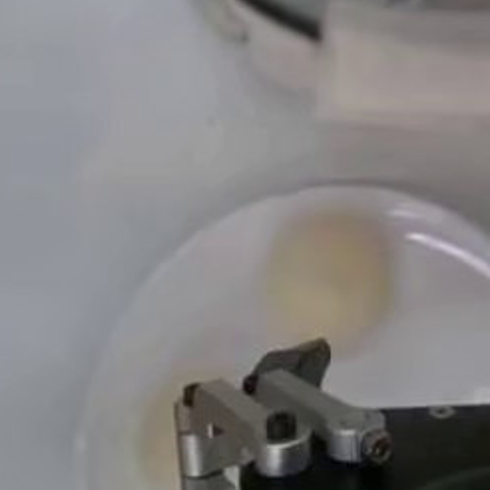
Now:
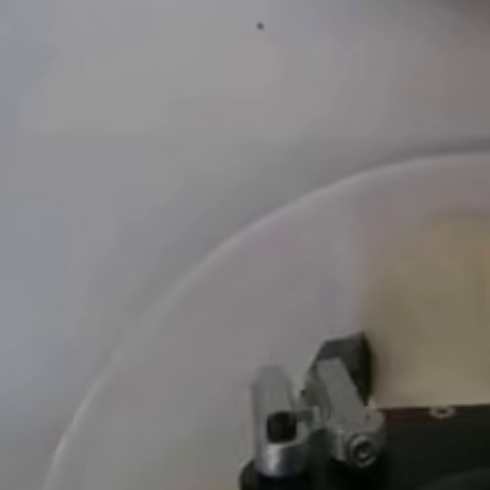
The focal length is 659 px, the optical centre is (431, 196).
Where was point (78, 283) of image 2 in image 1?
[106, 267]
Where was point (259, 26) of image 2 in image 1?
[207, 124]
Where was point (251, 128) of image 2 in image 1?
[204, 178]
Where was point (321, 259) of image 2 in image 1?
[244, 247]
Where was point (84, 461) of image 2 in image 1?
[113, 360]
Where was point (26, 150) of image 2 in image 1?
[76, 193]
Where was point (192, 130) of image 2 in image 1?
[170, 180]
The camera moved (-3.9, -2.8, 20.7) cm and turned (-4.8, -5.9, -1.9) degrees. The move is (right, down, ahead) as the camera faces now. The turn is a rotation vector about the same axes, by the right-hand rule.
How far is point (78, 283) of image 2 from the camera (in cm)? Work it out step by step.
Match in image 1: (106, 267)
Lens distortion: small
Corrected for the turn = (106, 267) rotated by (4.8, 5.9, 1.9) degrees = (187, 200)
Shift in x = 187 - 78 = 109 px
Pixels from centre = 187 - 431 = -244 px
Depth = (focal length * move right - pixels from centre * move ahead) / shift = (659 * (-3.9) - (-244) * 20.7) / 109 = (-2570.1 - (-5050.8)) / 109 = 2480.7 / 109 = 22.8 cm
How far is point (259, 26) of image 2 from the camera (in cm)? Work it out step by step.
Match in image 1: (207, 124)
Lens distortion: small
Corrected for the turn = (207, 124) rotated by (4.8, 5.9, 1.9) degrees = (281, 64)
Shift in y = 64 - 26 = 38 px
Pixels from centre = 64 - 196 = -132 px
Depth = (focal length * move down - pixels from centre * move ahead) / shift = (659 * (-2.8) - (-132) * 20.7) / 38 = (-1845.2 - (-2732.4)) / 38 = 887.2 / 38 = 23.3 cm
